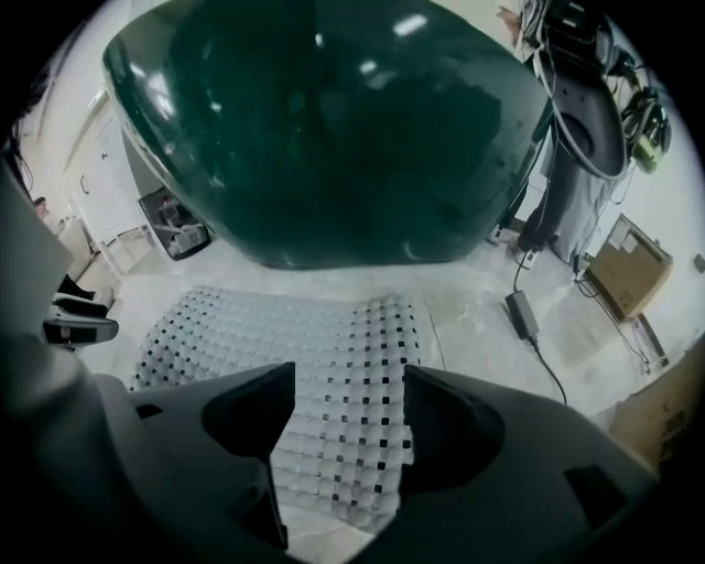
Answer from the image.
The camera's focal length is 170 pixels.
1. What's the depth to the mat near <310, 331> (cm)? Just the number.
29.5
2. What's the depth to the spot at pixel <440, 250> (cm)? Just the number.
41.0
3. What's the depth to the spot at pixel <302, 185> (cm)? Just the number.
24.4
4. What's the depth to the spot at pixel <377, 256> (cm)? Just the number.
40.4
5. What's the depth to the spot at pixel <256, 184> (cm)? Just the number.
23.3
